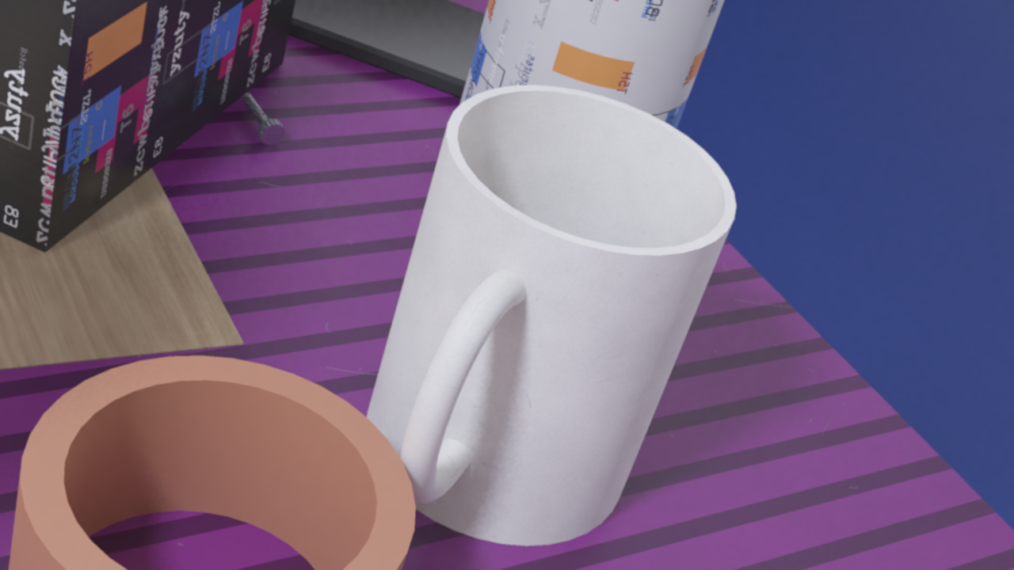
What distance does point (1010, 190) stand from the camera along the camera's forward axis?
8.879ft

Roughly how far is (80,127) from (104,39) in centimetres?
3.0

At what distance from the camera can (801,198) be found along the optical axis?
8.198 ft

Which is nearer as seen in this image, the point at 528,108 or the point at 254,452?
the point at 254,452

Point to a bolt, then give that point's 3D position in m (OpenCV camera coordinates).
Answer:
[267, 126], at (-0.089, -0.059, 0.610)

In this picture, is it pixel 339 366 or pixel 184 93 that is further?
pixel 184 93

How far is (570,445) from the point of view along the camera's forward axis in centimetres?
45.6

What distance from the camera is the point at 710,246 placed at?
434 millimetres

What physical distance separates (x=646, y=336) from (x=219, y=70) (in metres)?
0.237

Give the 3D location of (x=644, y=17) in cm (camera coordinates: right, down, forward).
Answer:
(4.8, -9.3, 56.9)

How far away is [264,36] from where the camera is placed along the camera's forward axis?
24.94 inches

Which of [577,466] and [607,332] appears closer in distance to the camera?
[607,332]

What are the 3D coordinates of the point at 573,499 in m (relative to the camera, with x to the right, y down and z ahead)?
(0.019, 0.062, 0.473)

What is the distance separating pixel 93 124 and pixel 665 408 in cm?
20.9

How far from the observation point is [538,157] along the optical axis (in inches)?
19.35

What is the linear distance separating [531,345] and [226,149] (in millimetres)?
214

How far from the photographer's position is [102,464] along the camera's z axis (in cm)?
42.4

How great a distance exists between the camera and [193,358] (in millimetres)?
432
